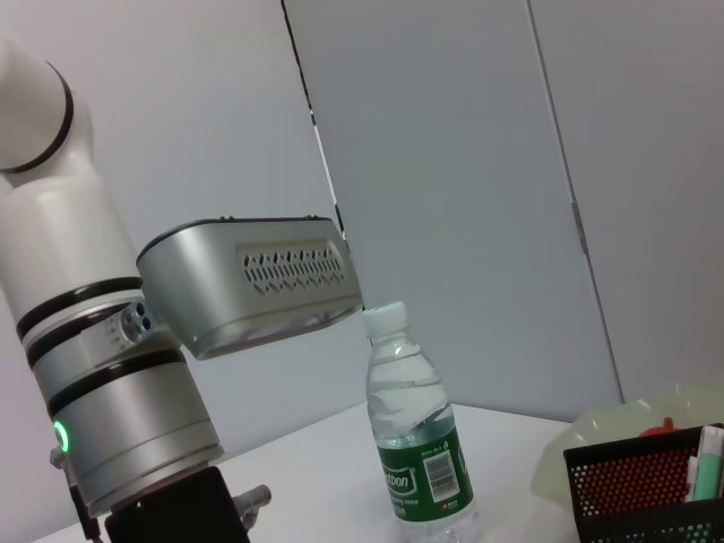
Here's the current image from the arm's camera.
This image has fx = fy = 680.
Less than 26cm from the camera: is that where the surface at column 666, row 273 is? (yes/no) No.
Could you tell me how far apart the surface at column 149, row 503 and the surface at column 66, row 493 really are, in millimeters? About 573mm.
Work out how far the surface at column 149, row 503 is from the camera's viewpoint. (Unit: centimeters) About 28.2cm.
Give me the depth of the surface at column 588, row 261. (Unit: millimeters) About 606mm.
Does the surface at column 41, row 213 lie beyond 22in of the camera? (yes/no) No.
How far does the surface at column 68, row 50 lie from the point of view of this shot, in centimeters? About 79.4cm.
